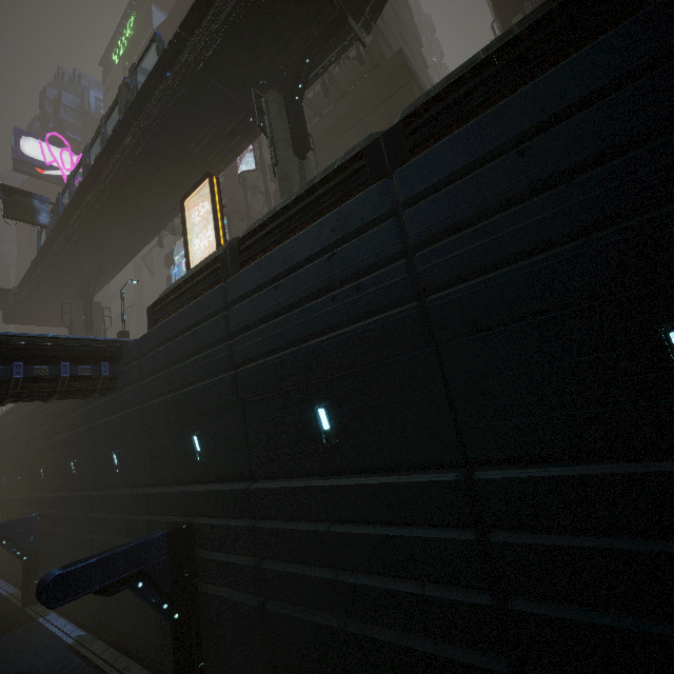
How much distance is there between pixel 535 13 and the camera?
6254 mm

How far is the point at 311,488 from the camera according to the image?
7746 millimetres

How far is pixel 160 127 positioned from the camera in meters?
17.4

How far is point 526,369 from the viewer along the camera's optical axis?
5449mm

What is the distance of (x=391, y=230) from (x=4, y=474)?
39111 millimetres

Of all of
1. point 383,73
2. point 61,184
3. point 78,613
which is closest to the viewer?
point 78,613

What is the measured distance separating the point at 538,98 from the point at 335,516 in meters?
8.58

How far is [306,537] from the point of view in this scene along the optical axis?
25.3ft

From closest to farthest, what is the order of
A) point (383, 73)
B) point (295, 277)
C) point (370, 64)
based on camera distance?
1. point (295, 277)
2. point (383, 73)
3. point (370, 64)

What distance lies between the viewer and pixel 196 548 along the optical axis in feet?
35.2

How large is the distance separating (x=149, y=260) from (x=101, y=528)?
4386cm

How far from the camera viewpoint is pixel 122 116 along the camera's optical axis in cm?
1731

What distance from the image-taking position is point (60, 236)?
2489 centimetres

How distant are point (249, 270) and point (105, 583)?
8.90 meters

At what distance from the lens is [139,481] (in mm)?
13438

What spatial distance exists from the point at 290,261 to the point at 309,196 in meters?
2.06

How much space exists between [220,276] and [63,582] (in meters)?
8.94

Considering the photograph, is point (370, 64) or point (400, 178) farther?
point (370, 64)

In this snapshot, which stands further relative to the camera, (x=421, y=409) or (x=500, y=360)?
(x=421, y=409)

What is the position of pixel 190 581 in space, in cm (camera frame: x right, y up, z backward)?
(-436, -726, -999)

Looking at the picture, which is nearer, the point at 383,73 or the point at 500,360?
the point at 500,360

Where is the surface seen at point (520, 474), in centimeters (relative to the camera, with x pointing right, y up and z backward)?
(285, -213, -523)

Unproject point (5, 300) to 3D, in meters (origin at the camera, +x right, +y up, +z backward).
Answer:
(-32.31, 3.54, -32.88)
